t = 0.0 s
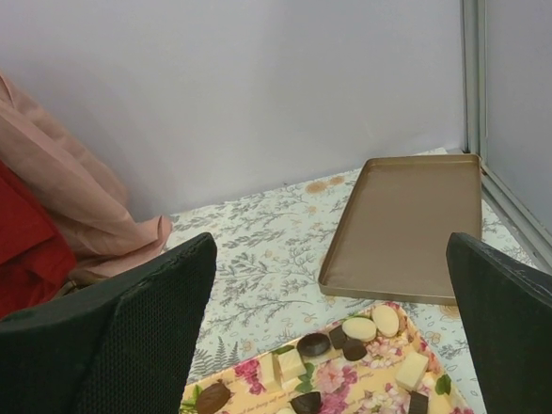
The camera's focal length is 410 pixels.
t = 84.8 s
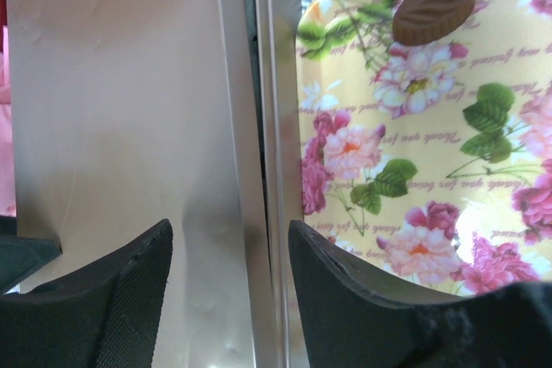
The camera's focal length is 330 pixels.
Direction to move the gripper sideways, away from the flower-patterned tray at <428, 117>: left.
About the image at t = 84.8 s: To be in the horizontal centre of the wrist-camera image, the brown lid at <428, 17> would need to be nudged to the left.
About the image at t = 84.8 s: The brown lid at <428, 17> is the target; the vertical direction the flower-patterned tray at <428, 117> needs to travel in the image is up.
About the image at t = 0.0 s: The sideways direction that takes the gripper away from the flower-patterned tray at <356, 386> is left.
